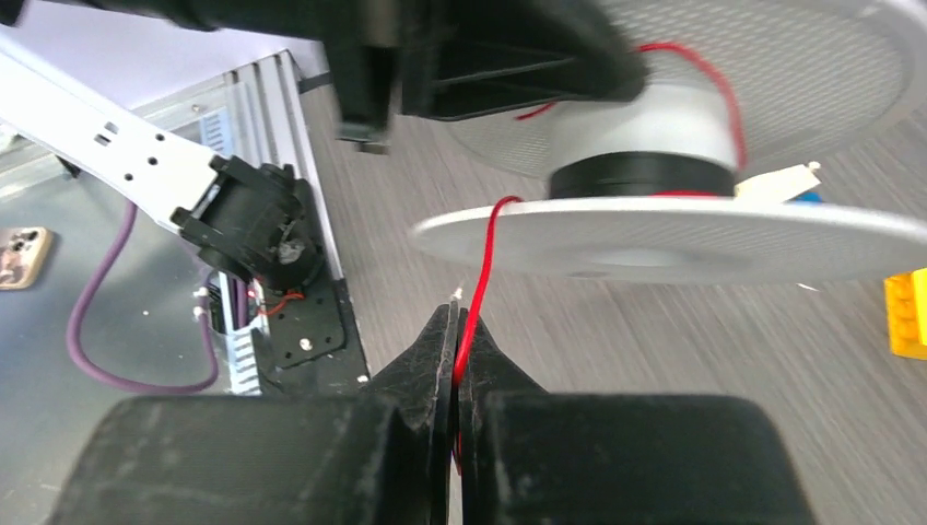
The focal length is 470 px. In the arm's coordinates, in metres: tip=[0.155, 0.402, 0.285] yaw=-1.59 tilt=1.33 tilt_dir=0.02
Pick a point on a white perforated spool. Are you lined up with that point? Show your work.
White perforated spool: pixel (822, 59)
Going straight down, the gripper lands at: (513, 424)
Offset right in the image ≈ 0.121 m
Offset up in the image ≈ 0.074 m
Image right, in the arm's axes = (cos(yaw), sin(yaw)) = (cos(-1.59), sin(-1.59)) = (-0.019, -1.000)
Image up, in the arm's axes = (-sin(yaw), cos(yaw)) = (1.000, -0.019)
Move = offset right · image right + offset up · image up = 0.121 · (-0.019, -1.000) + 0.074 · (1.000, -0.019) = (0.072, -0.122) m
Goal = tip + move = (0.155, 0.402) + (0.072, -0.122) = (0.227, 0.280) m
Length of the move = √(0.072² + (-0.122)²) = 0.142 m
Lined up (within 0.02 m)? 0.142 ≥ 0.02, so no
